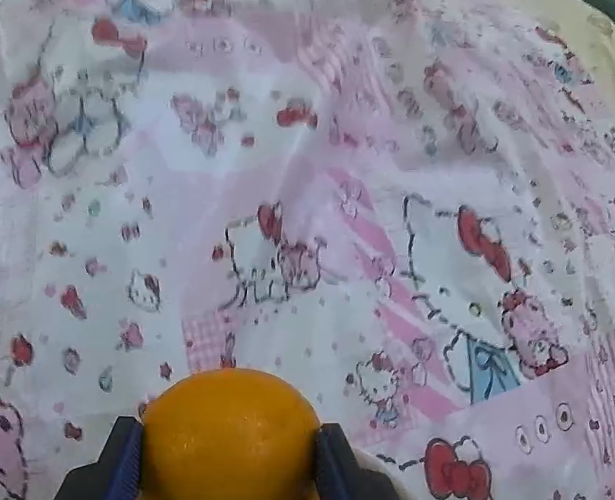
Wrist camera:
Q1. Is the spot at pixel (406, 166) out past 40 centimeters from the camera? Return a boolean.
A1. false

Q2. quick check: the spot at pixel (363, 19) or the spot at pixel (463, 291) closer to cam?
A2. That's the spot at pixel (463, 291).

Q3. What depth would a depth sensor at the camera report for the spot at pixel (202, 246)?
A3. Close to 21.5 centimeters.

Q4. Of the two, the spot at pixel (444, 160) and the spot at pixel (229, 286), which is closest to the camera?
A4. The spot at pixel (229, 286) is the nearer one.

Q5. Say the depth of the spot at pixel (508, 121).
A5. The spot at pixel (508, 121) sits about 38.8 centimeters away.

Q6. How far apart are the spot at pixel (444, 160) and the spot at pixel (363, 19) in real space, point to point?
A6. Approximately 16.0 centimeters.

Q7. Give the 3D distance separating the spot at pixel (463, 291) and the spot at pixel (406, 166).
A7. The distance is about 9.7 centimeters.

